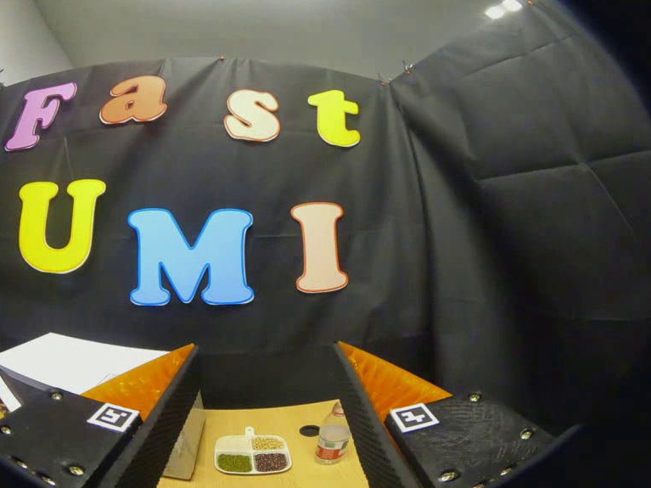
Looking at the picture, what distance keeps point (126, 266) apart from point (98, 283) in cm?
10.8

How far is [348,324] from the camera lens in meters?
0.822

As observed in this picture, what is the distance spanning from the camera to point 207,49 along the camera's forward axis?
990mm

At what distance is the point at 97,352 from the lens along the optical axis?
14.94 inches

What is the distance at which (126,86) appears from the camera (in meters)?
0.569

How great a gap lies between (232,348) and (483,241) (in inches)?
29.89

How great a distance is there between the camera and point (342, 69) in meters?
0.998

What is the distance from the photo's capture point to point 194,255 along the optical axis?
659 mm

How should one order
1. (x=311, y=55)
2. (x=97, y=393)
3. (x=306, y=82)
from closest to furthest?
(x=97, y=393), (x=306, y=82), (x=311, y=55)

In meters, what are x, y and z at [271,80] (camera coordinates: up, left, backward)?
(0.675, 0.164, -0.805)

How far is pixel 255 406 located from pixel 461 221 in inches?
34.24

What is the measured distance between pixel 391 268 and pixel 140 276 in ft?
2.423

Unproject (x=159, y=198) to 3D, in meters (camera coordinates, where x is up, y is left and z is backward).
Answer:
(0.142, 0.444, -0.626)

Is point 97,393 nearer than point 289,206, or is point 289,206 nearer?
point 97,393

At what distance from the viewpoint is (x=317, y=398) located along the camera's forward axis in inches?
29.90

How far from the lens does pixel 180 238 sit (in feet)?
2.118

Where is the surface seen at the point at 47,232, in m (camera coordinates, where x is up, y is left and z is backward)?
(0.029, 0.768, -0.456)

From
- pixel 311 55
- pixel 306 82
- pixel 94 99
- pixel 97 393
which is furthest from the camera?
pixel 311 55

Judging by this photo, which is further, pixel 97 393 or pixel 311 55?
pixel 311 55

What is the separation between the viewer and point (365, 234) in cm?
86.5

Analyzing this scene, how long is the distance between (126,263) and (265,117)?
0.667m

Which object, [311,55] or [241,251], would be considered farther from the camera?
[311,55]

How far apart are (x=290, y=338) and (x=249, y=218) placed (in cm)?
41.8
